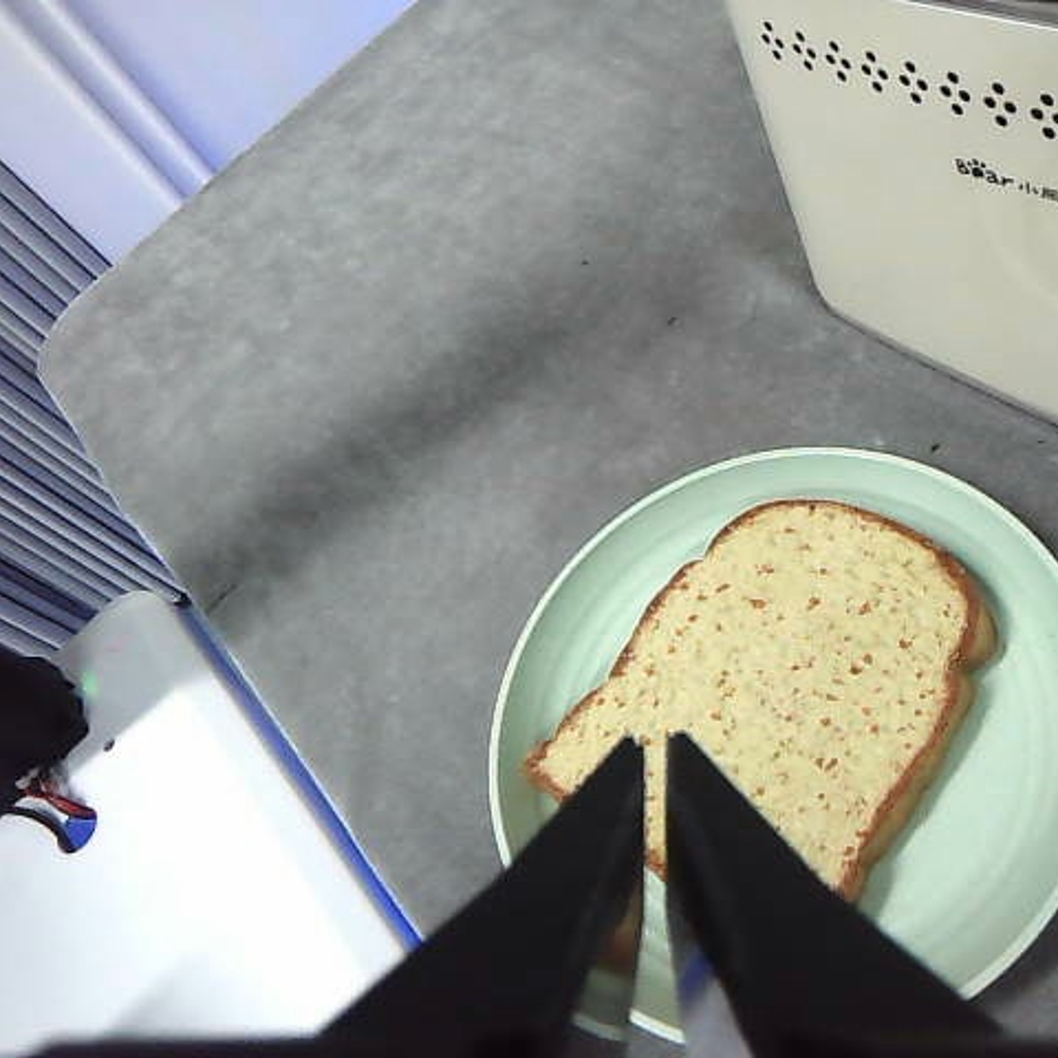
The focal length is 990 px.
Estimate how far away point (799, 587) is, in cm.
33.6
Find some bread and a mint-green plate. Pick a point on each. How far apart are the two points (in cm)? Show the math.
Bread: pixel (816, 649), depth ~ 32.2 cm
Mint-green plate: pixel (981, 865), depth ~ 29.1 cm
Difference in the image plane ~ 7.3 cm
Depth difference = 32.2 - 29.1 = 3.1 cm
Total distance = sqrt(difference in the image plane**2 + depth difference**2) = sqrt(7.3**2 + 3.1**2) = 7.9 cm
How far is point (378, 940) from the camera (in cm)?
37.4
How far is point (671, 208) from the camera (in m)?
0.500
